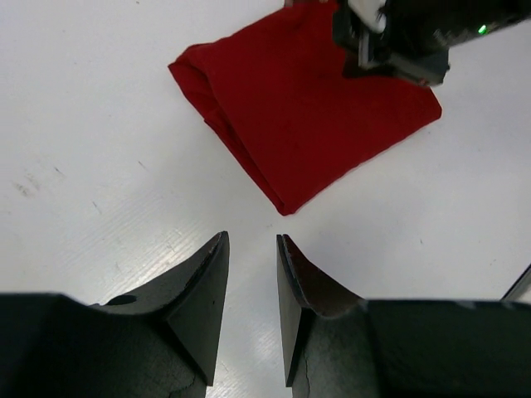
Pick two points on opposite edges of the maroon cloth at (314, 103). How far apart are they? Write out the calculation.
True span ≈ 20.2 cm
Endpoints: (260, 21), (355, 166)
Apparent span = sqrt((355 - 260)^2 + (166 - 21)^2) = 173 px
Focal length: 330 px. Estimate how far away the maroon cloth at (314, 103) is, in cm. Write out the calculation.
Depth = focal length * true span / apparent span = 330 * 20.2 / 173 = 38.5 cm
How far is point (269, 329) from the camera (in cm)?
33.4
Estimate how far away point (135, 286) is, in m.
0.328
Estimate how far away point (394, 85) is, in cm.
38.6
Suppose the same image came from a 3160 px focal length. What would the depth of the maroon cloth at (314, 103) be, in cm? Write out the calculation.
Depth = focal length * true span / apparent span = 3160 * 20.2 / 173 = 369.0 cm
